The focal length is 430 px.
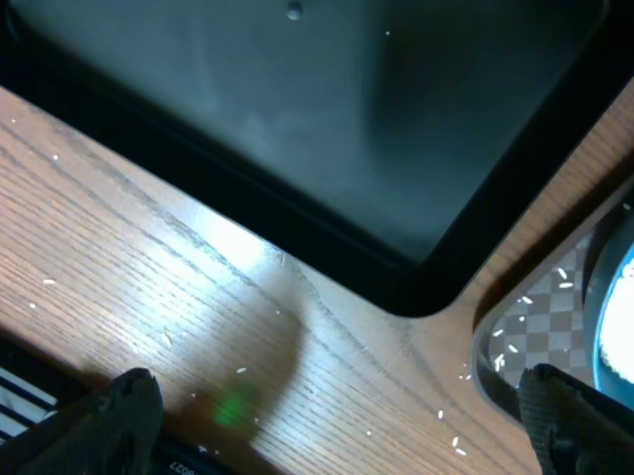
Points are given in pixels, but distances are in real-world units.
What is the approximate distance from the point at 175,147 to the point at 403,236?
0.424 ft

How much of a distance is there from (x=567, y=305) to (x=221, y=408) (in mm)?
223

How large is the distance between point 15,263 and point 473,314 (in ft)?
0.90

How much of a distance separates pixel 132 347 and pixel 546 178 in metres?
0.26

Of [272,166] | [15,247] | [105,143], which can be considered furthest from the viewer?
[15,247]

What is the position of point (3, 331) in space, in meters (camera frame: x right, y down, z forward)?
(-0.202, 0.061, 0.282)

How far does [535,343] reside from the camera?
0.794ft

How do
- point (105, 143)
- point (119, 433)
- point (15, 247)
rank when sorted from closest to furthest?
point (119, 433) < point (105, 143) < point (15, 247)

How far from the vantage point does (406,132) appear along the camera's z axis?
214 mm

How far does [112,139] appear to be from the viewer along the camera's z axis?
0.685 feet

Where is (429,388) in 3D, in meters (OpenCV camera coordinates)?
(0.071, 0.094, 0.264)

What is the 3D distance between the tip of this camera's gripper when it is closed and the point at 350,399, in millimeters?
191

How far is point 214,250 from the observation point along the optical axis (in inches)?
9.80

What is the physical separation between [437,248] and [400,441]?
0.452ft

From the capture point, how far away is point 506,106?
20.5 centimetres

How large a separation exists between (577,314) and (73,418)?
247 mm

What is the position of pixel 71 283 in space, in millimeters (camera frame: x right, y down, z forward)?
(-149, 28, 266)

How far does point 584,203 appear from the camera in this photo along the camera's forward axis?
0.714 feet

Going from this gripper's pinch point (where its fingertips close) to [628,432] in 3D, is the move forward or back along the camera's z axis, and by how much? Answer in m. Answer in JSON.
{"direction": "back", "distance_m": 0.032}

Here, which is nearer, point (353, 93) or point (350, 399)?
point (353, 93)

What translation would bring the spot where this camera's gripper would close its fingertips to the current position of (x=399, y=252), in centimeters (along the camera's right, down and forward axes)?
(4.2, -2.6, 13.8)

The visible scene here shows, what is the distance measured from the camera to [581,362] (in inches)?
9.55

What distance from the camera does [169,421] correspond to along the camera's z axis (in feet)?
0.96

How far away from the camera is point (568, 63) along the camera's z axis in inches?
7.72

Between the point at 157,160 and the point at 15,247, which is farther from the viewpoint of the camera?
the point at 15,247

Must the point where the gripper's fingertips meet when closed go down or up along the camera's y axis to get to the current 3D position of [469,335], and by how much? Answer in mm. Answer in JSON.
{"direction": "down", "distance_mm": 24}
